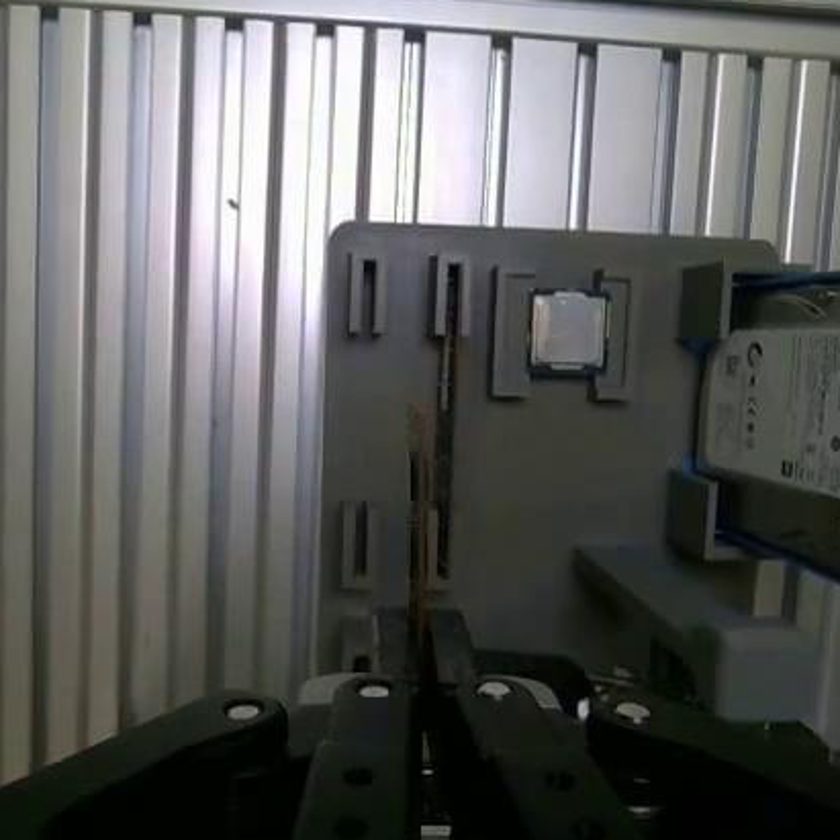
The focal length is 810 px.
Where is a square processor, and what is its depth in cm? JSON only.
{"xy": [567, 319], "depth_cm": 35.1}
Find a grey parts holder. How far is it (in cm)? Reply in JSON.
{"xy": [567, 462], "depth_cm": 36.8}
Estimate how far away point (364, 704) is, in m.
0.113
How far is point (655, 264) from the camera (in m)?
0.362
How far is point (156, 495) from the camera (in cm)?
36.6
